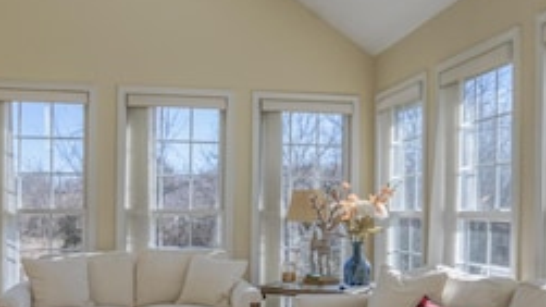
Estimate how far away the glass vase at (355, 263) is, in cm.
456.2
